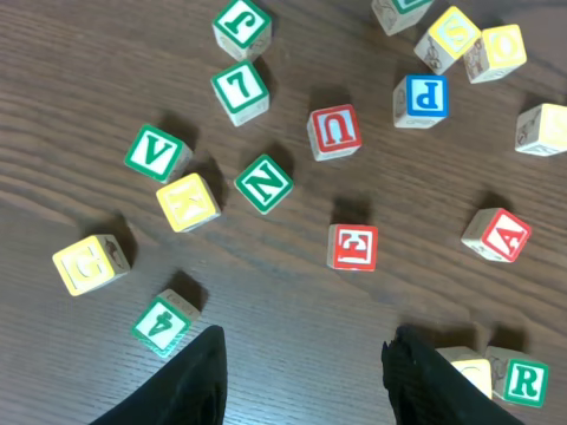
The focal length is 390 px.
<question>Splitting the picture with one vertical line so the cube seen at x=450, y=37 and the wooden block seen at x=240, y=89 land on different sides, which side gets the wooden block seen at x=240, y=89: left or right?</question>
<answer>Left</answer>
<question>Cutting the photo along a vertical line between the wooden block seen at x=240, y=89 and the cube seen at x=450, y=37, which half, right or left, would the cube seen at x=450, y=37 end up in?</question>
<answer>Right</answer>
